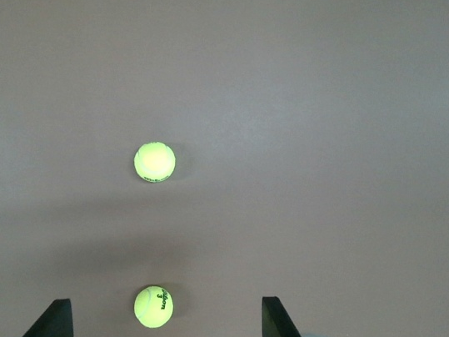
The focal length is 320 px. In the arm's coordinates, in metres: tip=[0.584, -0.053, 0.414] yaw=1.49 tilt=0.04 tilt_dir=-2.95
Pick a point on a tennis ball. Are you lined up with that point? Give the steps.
Tennis ball: pixel (154, 305)
Spot straight below the gripper: (183, 201)
Gap right in the picture ≈ -0.049 m
Gap up in the picture ≈ -0.167 m
Picture right, in the arm's axes = (cos(yaw), sin(yaw)) = (cos(1.49), sin(1.49)) = (0.081, 0.997)
Picture up, in the arm's axes = (-sin(yaw), cos(yaw)) = (-0.997, 0.081)
Move = gap right * picture right + gap up * picture up = -0.049 * (0.081, 0.997) + (-0.167) * (-0.997, 0.081) = (0.163, -0.062) m
Target = tip + move = (0.584, -0.053) + (0.163, -0.062) = (0.747, -0.115) m
Distance to move = sqrt(0.163^2 + (-0.062)^2) = 0.174 m
Lined up (within 0.02 m)? 0.174 >= 0.02, so no
